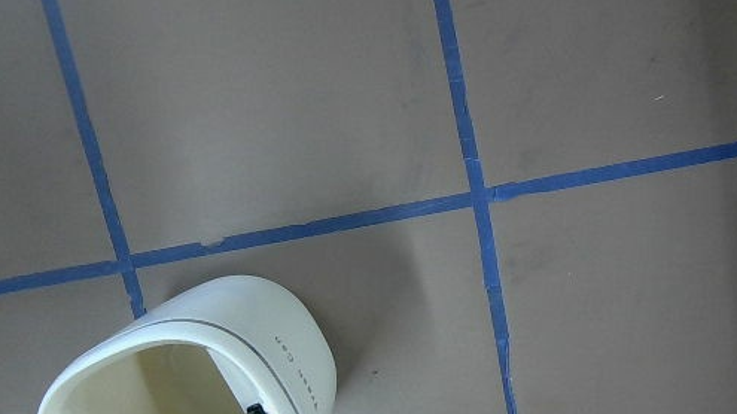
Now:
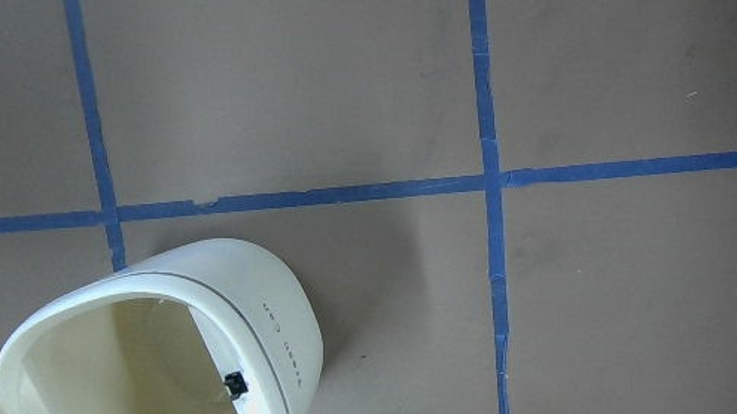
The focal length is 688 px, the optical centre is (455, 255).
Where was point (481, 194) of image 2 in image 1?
[470, 210]
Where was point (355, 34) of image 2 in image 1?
[336, 74]
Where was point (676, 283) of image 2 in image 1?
[663, 276]
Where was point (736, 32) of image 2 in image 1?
[695, 35]
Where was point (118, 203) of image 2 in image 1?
[131, 251]
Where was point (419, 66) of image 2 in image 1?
[399, 97]
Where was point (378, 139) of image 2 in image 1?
[368, 168]
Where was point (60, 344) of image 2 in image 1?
[92, 391]
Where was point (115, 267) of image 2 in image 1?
[135, 313]
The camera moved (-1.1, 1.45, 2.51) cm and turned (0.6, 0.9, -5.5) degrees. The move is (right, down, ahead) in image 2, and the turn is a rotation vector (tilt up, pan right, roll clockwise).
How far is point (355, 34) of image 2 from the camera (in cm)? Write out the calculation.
In image 1: (336, 74)
Lens distortion: small
Without the rotation = (336, 74) rotated by (-0.6, -0.9, 5.5) degrees = (343, 70)
Disparity in y = 70 - 34 = 36 px
Pixels from centre = 70 - 255 = -185 px
Depth = (focal length · move down - pixels from centre · move ahead) / disparity = (688 · 1.45 - (-185) · 2.51) / 36 = (997.6 - (-464.35)) / 36 = 1461.95 / 36 = 40.6 cm
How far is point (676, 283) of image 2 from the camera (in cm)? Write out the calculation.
In image 1: (663, 276)
Lens distortion: small
Without the rotation = (663, 276) rotated by (-0.6, -0.9, 5.5) degrees = (648, 302)
Disparity in x = 648 - 676 = -28 px
Pixels from centre = 648 - 455 = 193 px
Depth = (focal length · move right - pixels from centre · move ahead) / disparity = (688 · (-1.1) - 193 · 2.51) / (-28) = (-756.8 - 484.43) / (-28) = -1241.23 / (-28) = 44.3 cm
